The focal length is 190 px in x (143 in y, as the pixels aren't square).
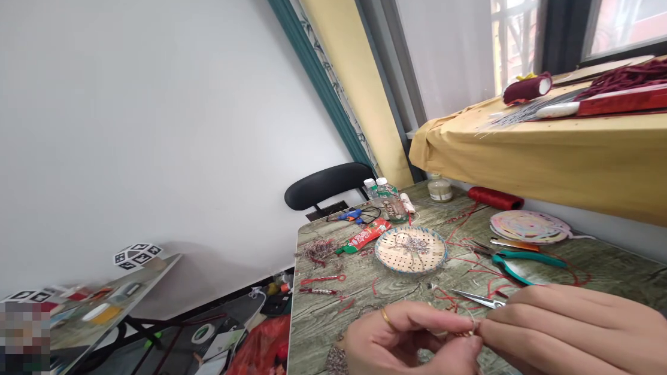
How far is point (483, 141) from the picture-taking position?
394 millimetres

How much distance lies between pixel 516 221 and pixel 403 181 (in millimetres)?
454

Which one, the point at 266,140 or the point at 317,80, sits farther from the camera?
the point at 266,140

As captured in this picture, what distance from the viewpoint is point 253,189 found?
1.095 metres

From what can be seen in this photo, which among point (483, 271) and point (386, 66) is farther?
point (386, 66)

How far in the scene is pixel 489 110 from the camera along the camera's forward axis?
0.560 m

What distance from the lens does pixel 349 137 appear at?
86.8 cm

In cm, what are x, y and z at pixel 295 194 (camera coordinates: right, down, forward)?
(-17.9, 4.6, 93.4)

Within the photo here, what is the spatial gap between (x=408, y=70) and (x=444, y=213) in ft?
1.960

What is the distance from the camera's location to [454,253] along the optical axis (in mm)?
434

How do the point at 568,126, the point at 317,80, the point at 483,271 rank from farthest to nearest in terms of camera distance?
the point at 317,80 → the point at 483,271 → the point at 568,126

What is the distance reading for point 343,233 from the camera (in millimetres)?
699

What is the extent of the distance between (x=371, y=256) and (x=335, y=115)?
2.468 ft

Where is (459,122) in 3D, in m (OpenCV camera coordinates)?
(0.374, -0.257, 0.527)

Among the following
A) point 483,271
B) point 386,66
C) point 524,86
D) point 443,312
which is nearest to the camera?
point 443,312

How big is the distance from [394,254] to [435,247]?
10.8cm

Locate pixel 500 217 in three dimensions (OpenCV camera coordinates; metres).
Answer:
(0.446, 0.107, 0.458)

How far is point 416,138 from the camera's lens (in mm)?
654

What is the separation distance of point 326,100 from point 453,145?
1.878 ft

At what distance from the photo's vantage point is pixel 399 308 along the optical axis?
0.118 meters

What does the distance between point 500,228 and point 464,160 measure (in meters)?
0.251

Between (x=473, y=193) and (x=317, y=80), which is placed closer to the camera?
(x=473, y=193)

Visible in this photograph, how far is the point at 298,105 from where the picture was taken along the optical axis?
850 mm
